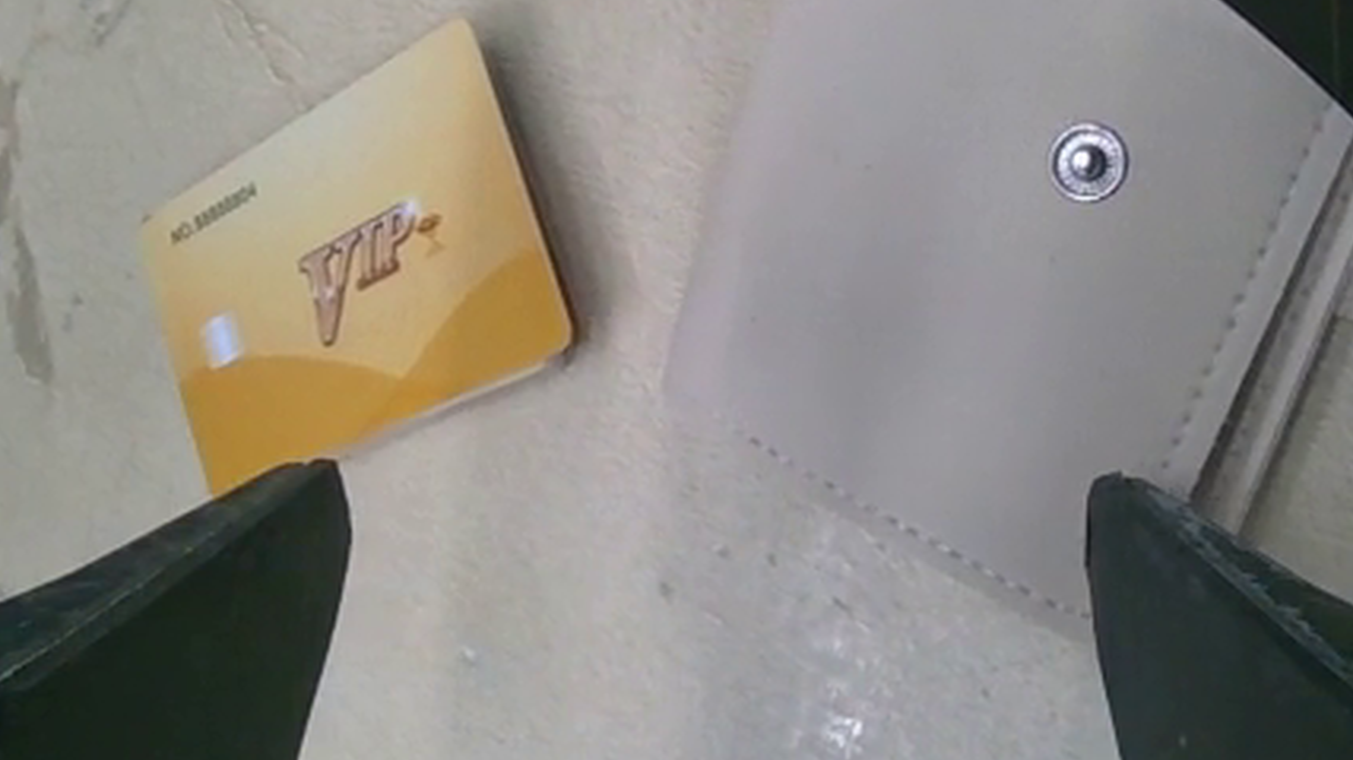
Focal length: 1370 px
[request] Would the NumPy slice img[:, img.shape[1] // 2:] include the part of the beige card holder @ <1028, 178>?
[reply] Yes.
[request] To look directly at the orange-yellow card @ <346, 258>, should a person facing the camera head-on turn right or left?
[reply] Right.
